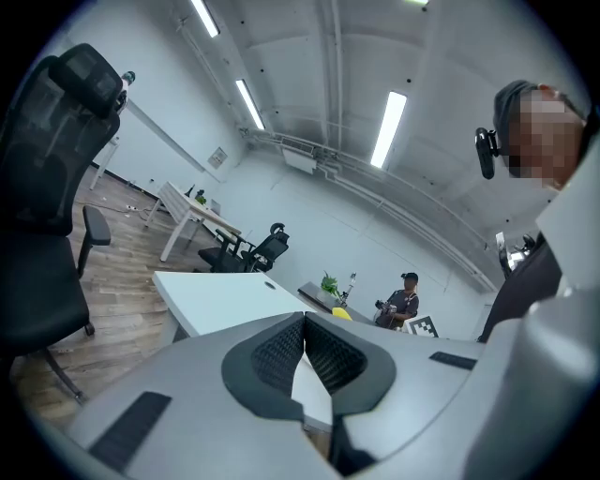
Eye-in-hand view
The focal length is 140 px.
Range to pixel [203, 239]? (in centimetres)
292.7 cm.

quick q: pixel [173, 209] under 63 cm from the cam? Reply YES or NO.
NO.

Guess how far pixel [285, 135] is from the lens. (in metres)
2.816 m.

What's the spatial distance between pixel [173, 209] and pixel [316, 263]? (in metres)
2.727 m.

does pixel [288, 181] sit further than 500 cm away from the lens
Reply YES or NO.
NO.

